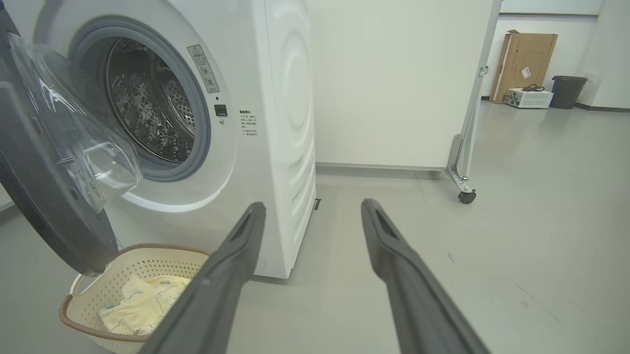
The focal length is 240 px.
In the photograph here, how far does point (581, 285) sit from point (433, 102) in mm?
737

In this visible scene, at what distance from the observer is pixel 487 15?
83.3 centimetres

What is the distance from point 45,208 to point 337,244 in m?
0.684

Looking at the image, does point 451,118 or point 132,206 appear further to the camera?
point 451,118

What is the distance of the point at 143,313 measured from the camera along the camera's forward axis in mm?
492

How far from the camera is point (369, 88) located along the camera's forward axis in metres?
0.996

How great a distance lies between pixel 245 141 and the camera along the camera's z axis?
1.528 feet

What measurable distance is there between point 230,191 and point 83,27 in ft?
1.337

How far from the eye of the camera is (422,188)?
1.094m

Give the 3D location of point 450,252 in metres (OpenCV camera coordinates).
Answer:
(0.423, 0.234, 0.754)

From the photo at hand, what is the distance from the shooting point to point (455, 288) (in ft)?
2.091

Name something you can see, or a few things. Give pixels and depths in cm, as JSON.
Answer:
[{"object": "white wheeled partition", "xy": [393, 83], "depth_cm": 97.6}, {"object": "dark bin", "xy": [566, 91], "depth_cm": 235.3}, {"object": "cardboard box", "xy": [524, 64], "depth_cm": 243.4}]

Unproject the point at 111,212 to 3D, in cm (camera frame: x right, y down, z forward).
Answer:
(-54.3, 9.6, 64.7)

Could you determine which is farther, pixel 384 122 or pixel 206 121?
pixel 384 122

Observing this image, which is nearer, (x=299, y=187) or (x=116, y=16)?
(x=116, y=16)

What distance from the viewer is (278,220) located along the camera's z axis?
1.811ft

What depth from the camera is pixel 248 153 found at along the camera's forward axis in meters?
0.478

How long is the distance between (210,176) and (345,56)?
712mm
